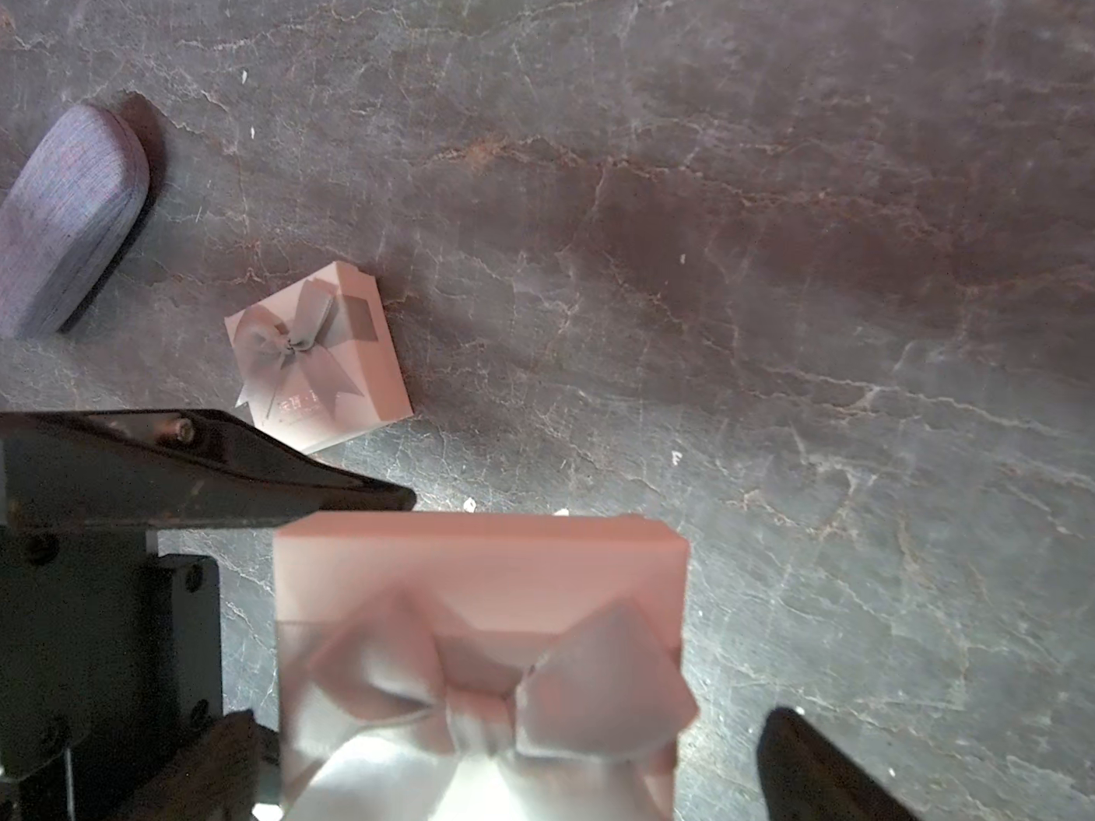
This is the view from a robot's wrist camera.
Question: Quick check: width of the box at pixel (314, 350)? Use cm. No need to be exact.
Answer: ~8 cm

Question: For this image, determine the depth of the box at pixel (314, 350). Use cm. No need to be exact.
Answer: ~25 cm

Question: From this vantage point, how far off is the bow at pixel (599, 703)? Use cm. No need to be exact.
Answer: ~8 cm

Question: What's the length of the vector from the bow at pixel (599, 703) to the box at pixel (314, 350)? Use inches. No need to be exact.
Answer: ~8 in

